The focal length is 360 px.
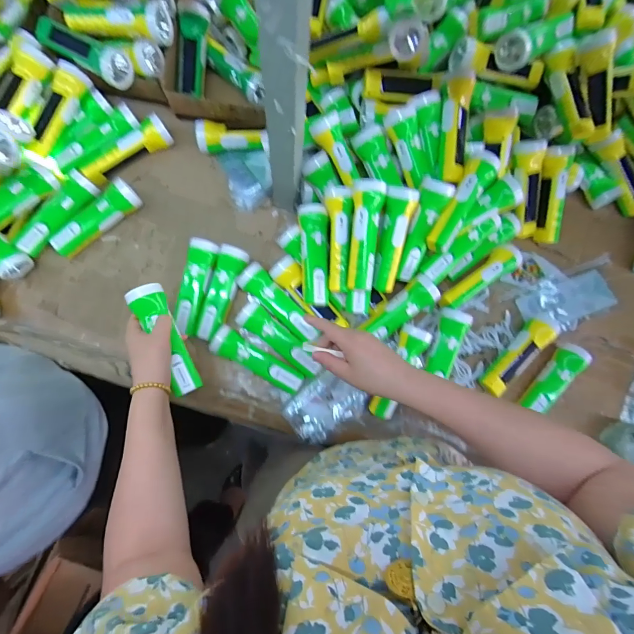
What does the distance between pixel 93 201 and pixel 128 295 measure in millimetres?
254

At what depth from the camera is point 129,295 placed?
533 millimetres

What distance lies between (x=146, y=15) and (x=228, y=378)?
2.042ft

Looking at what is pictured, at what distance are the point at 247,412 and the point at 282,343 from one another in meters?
0.143

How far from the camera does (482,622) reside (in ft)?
0.639

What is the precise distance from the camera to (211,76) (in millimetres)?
729

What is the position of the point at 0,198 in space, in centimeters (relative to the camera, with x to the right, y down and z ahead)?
(-51.7, -19.3, 59.2)

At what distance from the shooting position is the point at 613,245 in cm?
83.4

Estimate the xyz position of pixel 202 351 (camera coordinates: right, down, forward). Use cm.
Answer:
(-21.0, 6.3, 66.5)

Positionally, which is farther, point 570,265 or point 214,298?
point 570,265

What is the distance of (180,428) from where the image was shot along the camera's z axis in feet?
4.631

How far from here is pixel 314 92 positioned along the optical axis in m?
0.711

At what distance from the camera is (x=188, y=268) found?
2.167ft

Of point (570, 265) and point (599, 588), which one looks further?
point (570, 265)

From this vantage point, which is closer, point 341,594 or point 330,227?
point 341,594

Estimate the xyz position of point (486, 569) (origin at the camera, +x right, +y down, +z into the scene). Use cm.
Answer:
(10.9, 16.2, 23.3)

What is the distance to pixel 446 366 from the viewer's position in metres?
0.659

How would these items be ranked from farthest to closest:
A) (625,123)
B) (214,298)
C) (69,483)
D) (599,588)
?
(625,123), (214,298), (69,483), (599,588)

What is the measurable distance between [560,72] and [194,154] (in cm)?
69.2

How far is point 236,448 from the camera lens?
57.73 inches

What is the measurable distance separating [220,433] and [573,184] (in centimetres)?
138.8

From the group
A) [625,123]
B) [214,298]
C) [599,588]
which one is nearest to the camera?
[599,588]

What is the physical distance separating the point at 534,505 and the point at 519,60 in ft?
2.299
